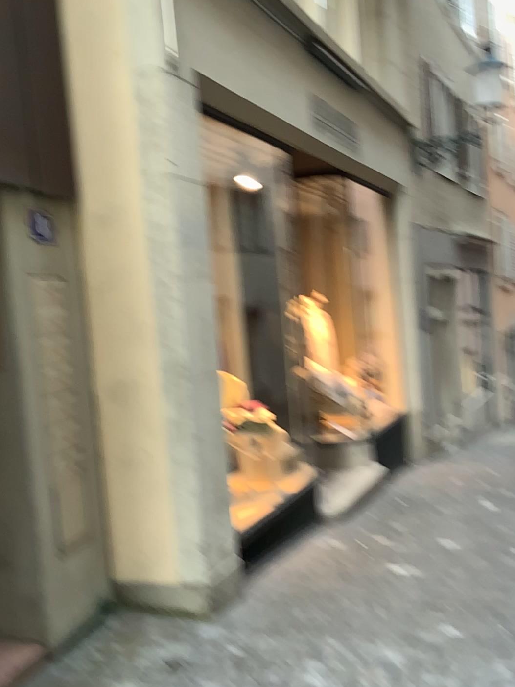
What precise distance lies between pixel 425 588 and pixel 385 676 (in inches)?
47.1

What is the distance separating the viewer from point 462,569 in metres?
4.80

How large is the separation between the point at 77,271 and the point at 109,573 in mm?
1643

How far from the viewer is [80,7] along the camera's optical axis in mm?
4083

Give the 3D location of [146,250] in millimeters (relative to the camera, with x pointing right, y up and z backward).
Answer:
(-570, 480, -4037)

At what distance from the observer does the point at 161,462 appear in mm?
4112

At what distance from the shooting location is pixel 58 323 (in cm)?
392

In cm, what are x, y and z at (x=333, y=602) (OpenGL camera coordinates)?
(42, -143, -432)

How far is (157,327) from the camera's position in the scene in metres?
4.05

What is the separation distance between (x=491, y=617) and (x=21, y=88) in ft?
11.5

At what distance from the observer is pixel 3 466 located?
143 inches

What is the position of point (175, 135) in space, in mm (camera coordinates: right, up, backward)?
(-418, 1061, -4042)

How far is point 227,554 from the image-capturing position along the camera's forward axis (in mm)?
4265

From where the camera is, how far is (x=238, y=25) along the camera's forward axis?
15.7 feet

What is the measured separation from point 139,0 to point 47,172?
992mm

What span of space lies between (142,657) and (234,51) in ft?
11.3

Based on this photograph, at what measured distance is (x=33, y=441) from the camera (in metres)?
3.65
